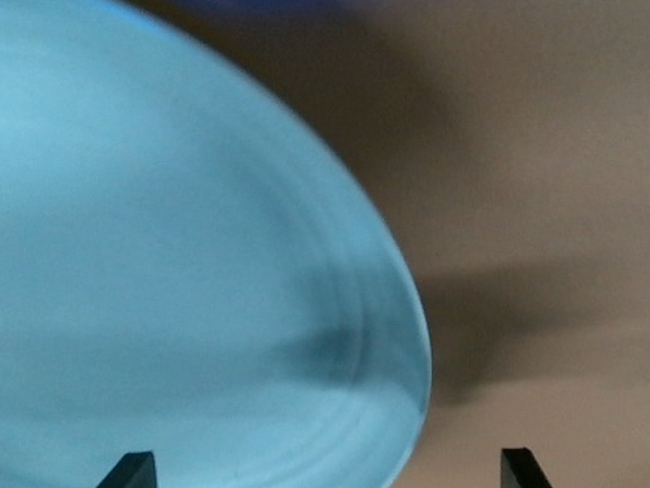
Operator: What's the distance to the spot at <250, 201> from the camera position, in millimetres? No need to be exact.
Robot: about 145 mm
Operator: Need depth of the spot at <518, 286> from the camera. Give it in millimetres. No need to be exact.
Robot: about 155 mm
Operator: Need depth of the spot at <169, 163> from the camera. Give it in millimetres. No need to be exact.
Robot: about 142 mm
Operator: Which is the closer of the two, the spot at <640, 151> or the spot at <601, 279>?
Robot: the spot at <640, 151>
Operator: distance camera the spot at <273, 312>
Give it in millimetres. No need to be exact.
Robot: about 165 mm
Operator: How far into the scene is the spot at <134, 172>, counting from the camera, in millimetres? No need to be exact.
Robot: about 145 mm
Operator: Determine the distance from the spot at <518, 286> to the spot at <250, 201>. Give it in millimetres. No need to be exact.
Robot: about 75 mm
